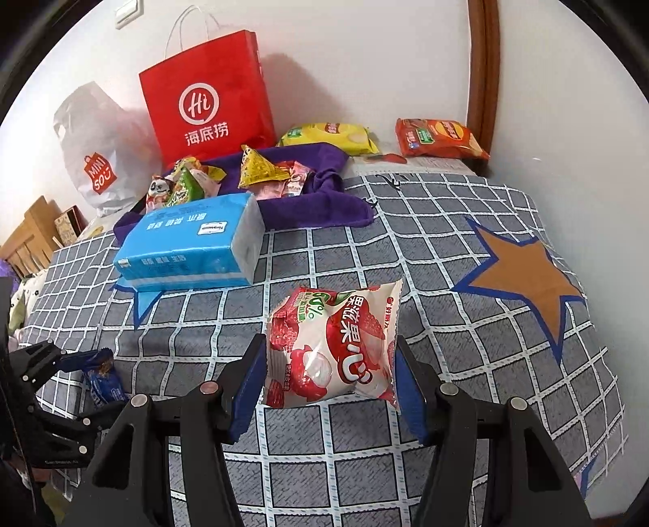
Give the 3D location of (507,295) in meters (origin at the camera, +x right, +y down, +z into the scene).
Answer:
(0.165, 0.018, 0.190)

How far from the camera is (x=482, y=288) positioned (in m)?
0.20

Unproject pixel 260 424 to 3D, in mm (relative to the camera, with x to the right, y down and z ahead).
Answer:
(-46, 98, 138)

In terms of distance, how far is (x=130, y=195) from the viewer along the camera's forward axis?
0.40 meters

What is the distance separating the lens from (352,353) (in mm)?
99

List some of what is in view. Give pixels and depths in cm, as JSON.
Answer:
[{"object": "lychee packet", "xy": [331, 345], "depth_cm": 10.0}]

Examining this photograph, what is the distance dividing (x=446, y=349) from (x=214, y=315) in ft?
0.64

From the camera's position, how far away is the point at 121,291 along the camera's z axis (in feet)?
0.76

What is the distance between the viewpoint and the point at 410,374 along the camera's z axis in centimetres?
8.3

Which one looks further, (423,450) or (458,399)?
(423,450)

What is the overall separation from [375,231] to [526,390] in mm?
215

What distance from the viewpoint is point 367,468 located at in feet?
0.39

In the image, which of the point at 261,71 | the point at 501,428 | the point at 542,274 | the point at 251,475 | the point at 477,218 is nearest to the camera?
the point at 501,428

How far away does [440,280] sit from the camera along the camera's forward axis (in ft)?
0.69

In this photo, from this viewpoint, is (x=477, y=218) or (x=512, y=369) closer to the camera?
(x=512, y=369)

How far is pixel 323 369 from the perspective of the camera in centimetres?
9.7

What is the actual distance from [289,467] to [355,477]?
0.138 feet

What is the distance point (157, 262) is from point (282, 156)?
0.29 metres
